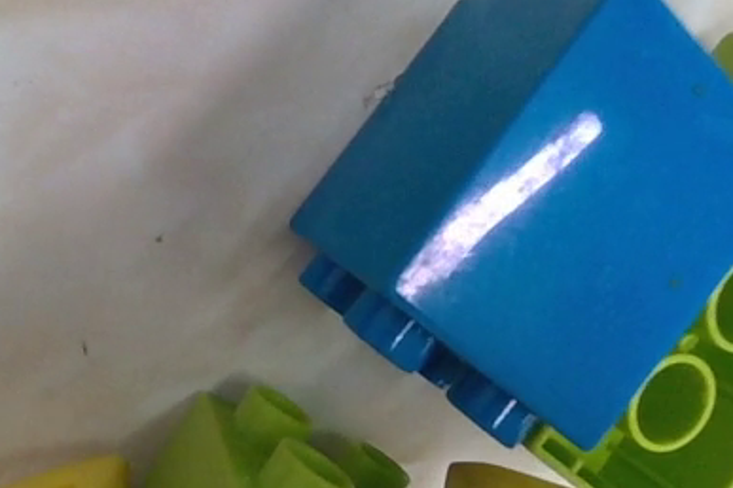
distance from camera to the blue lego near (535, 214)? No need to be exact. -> ~7 centimeters
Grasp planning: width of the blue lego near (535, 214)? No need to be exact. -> ~4 centimeters
